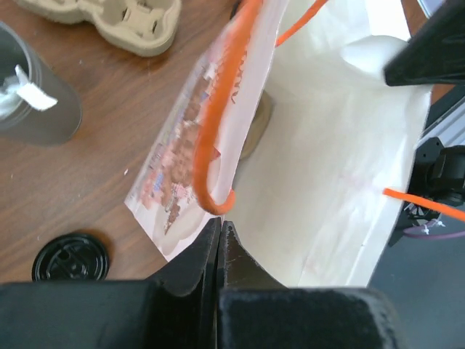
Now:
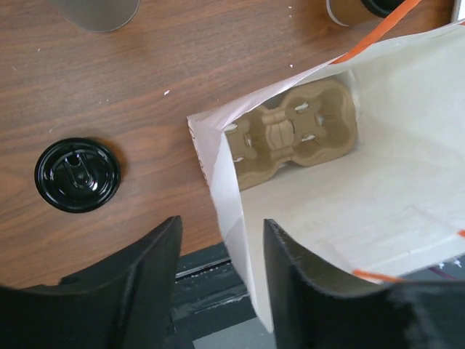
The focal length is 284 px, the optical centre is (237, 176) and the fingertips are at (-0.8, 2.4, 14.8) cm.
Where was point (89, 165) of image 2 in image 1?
[79, 255]
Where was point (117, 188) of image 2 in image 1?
[109, 267]
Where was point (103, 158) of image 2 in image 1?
[89, 245]
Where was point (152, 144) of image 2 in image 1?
[127, 218]
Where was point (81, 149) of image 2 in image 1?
[68, 244]
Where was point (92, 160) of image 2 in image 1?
[80, 250]
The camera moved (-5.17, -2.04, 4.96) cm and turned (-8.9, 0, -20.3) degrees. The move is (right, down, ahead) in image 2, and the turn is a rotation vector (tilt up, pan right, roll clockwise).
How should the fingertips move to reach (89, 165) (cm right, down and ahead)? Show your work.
Match in image 1: (79, 255)
Lens distortion: small, but the point shifts too little to triangulate reliably
Depth: about 34.8 cm
Right of the camera = (x - centre x) * depth / focal length = (89 - 237) * 34.8 / 284 = -18.1 cm
Down from the camera = (y - centre y) * depth / focal length = (165 - 176) * 34.8 / 284 = -1.3 cm
From the fingertips = (right, down, depth) - fingertips = (-18.1, -1.3, 34.8) - (-0.8, 2.4, 14.8) = (-17.3, -3.7, 20.0) cm
Between the fingers? no
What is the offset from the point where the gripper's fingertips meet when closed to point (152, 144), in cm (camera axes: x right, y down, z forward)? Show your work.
Match in image 1: (127, 218)
Lens distortion: small
Corrected for the turn = (127, 218) rotated by (8.9, 0, 20.3) degrees = (127, 134)
Shift in x = 127 - 152 = -25 px
Pixels from centre = 127 - 237 = -110 px
Depth = (focal length * move right - pixels from centre * move ahead) / shift = (284 * (-5.17) - (-110) * 4.96) / (-25) = (-1468.28 - (-545.6)) / (-25) = -922.68 / (-25) = 36.9 cm
Right of the camera = (x - centre x) * depth / focal length = (152 - 237) * 36.9 / 284 = -11.0 cm
Down from the camera = (y - centre y) * depth / focal length = (144 - 176) * 36.9 / 284 = -4.2 cm
From the fingertips = (right, down, depth) - fingertips = (-11.0, -4.2, 36.9) - (-0.8, 2.4, 14.8) = (-10.2, -6.6, 22.1) cm
Between the fingers? no
